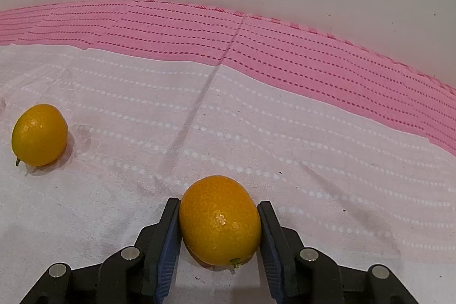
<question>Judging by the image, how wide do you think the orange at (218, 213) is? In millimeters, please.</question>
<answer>34 millimeters.</answer>
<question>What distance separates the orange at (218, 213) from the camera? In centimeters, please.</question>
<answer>9.6 centimeters.</answer>
